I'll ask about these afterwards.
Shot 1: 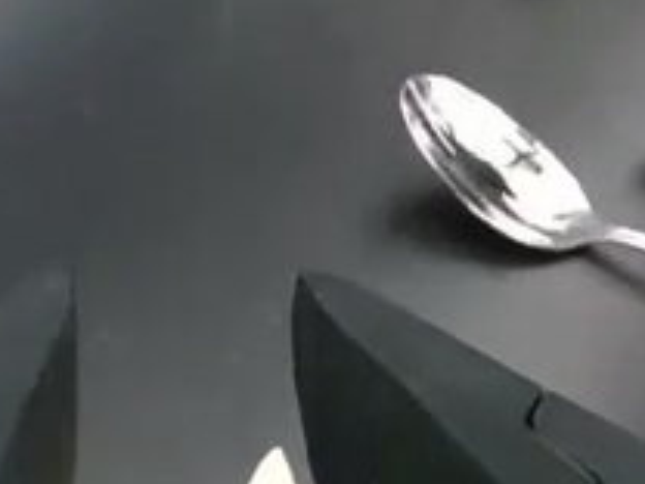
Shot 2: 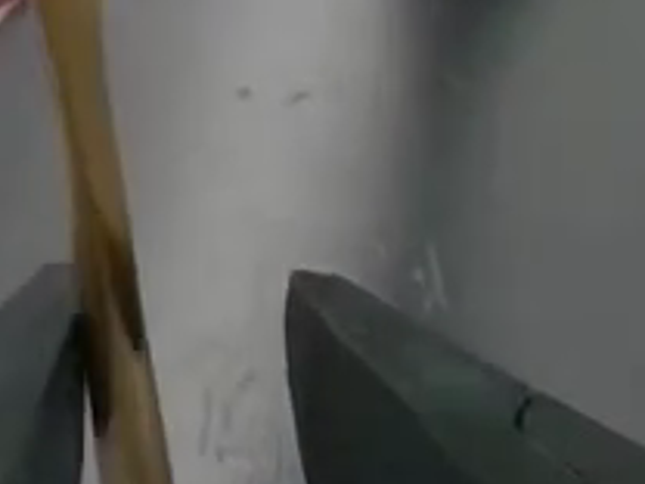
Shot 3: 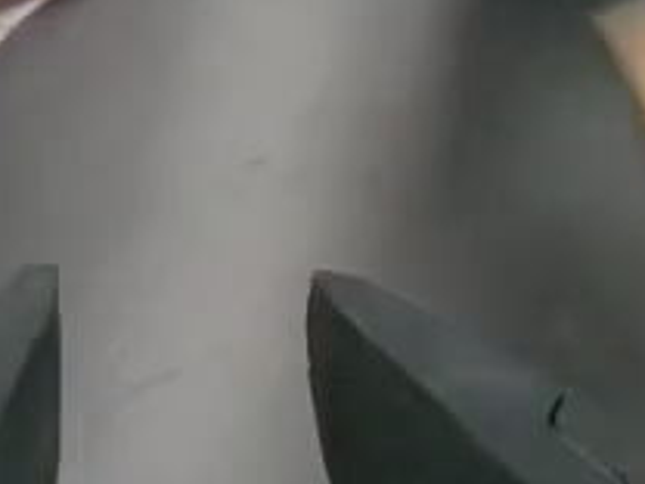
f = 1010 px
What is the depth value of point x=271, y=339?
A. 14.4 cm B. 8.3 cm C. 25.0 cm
C
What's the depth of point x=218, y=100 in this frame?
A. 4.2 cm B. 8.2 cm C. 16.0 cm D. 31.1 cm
D
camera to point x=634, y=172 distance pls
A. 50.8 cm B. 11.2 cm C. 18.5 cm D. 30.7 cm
D
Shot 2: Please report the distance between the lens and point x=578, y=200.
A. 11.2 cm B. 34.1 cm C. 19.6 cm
B
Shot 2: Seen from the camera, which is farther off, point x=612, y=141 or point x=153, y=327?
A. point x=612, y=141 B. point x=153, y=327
A
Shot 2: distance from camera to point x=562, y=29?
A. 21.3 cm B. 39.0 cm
B
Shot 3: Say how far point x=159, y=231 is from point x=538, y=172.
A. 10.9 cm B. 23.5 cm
A
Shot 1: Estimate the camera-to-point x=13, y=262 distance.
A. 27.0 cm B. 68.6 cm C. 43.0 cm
A
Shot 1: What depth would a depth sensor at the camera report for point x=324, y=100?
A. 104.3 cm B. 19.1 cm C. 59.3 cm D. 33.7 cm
D
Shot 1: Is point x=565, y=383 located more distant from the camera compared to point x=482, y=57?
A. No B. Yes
A
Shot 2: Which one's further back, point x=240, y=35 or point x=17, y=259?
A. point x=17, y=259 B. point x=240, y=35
B
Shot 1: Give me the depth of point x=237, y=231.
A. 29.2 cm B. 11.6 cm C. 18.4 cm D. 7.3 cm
A
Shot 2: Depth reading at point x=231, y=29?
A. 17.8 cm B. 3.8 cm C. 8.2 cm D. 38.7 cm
D
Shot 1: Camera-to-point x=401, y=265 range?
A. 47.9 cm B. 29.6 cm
B
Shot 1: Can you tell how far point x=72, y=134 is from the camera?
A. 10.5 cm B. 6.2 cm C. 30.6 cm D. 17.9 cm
C
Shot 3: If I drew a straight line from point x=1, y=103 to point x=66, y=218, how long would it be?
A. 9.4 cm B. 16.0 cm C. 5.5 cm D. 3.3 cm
C
